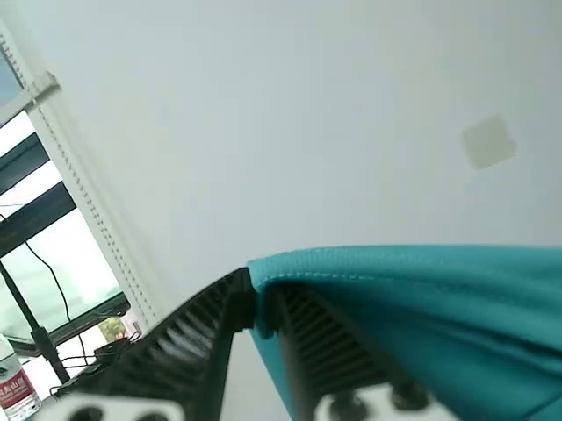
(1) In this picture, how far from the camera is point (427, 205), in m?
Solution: 0.554 m.
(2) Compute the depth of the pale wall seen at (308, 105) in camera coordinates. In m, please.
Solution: 0.568 m.
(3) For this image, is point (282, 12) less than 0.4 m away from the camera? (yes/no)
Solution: No.
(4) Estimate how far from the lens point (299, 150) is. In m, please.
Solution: 0.575 m.
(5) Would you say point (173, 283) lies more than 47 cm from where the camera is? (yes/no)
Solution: Yes.
